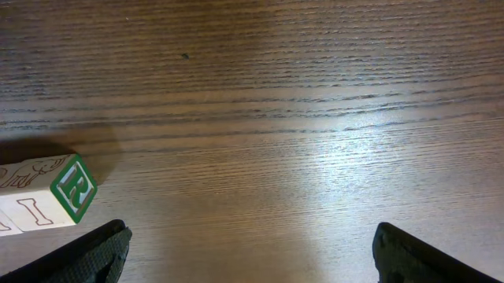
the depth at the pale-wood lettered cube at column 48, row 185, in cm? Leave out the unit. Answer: 12.6
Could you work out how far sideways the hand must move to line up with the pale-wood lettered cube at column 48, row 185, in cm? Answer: 10.0 left
